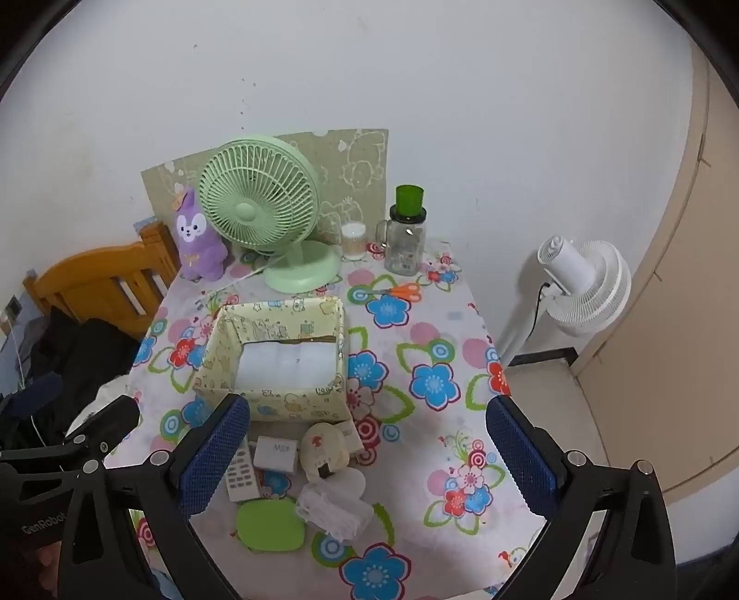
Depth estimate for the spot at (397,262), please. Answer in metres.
0.583 metres
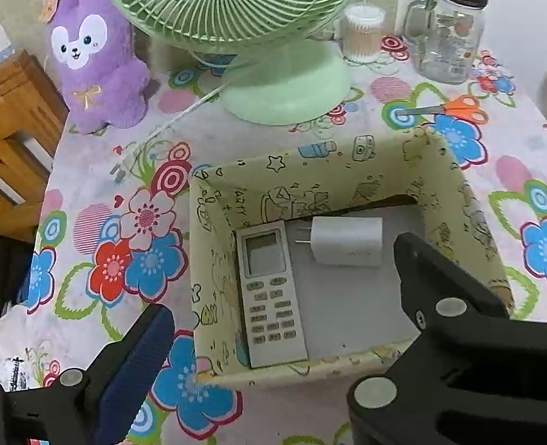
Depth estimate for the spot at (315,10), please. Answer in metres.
0.236 metres
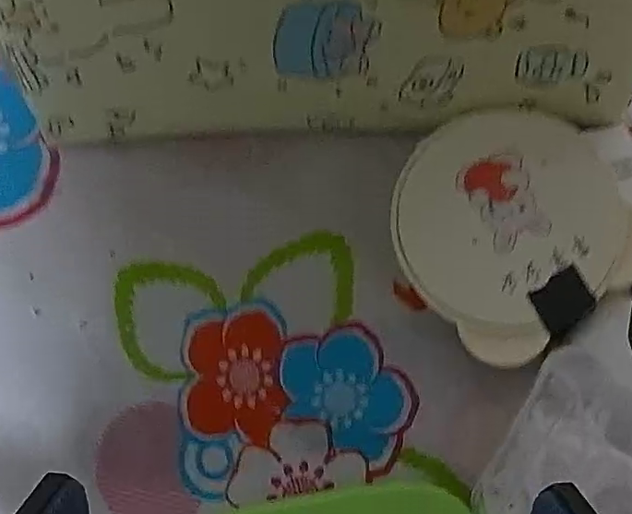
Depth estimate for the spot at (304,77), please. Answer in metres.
0.166 metres
